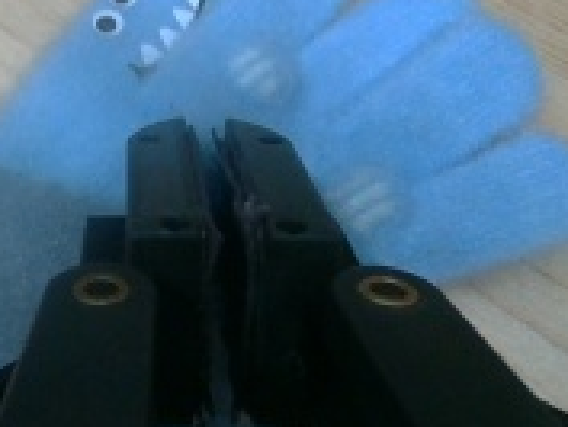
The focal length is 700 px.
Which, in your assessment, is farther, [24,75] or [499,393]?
[24,75]

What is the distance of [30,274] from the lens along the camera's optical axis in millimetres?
90

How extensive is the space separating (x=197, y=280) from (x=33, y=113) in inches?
2.19

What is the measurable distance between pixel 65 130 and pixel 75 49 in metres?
0.020

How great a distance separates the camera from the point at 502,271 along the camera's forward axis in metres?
0.113

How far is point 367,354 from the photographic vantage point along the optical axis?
6.5 centimetres

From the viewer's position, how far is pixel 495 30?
0.141m

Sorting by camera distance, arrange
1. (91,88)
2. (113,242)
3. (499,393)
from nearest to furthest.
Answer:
(499,393), (113,242), (91,88)

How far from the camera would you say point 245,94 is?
4.22 inches

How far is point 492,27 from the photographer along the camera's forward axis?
0.138 m

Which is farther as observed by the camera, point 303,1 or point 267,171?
point 303,1

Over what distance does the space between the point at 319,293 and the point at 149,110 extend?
0.041m

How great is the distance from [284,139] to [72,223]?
31 millimetres

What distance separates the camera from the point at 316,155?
104mm

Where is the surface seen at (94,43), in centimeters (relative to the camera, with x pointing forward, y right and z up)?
(10.8, -3.0, 2.7)

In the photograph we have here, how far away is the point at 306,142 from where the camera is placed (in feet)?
0.345

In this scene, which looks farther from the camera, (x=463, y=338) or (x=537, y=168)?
(x=537, y=168)

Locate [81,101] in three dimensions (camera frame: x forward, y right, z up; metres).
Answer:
(0.102, -0.031, 0.017)

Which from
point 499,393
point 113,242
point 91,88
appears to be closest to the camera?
point 499,393

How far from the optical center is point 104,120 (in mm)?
100

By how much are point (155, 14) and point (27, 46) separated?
27mm

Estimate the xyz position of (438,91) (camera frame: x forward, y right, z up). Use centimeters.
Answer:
(11.3, 2.3, 1.9)

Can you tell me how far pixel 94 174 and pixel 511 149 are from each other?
6.1 centimetres
